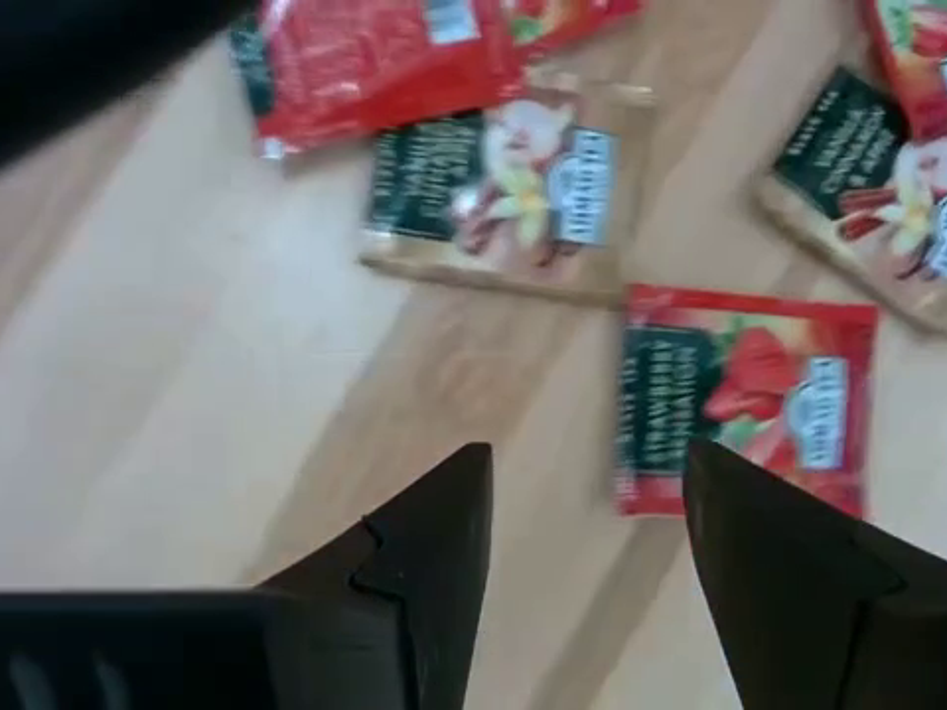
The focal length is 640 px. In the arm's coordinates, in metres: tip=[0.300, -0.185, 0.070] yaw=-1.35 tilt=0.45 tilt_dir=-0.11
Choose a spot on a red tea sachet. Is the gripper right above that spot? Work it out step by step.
Red tea sachet: pixel (748, 365)
Going straight down, the gripper lands at: (530, 446)
Error right in the picture ≈ 0.063 m
Error up in the picture ≈ 0.023 m
Picture right, in the arm's axes = (cos(yaw), sin(yaw)) = (cos(-1.35), sin(-1.35)) = (0.219, -0.976)
Picture up, in the arm's axes = (-sin(yaw), cos(yaw)) = (0.976, 0.219)
Move = error right × picture right + error up × picture up = 0.063 × (0.219, -0.976) + 0.023 × (0.976, 0.219) = (0.036, -0.056) m
New position = tip + move = (0.300, -0.185) + (0.036, -0.056) = (0.336, -0.241) m
Distance to move = √(0.036² + (-0.056)²) = 0.067 m
Lined up (within 0.02 m)? 0.067 ≥ 0.02, so no
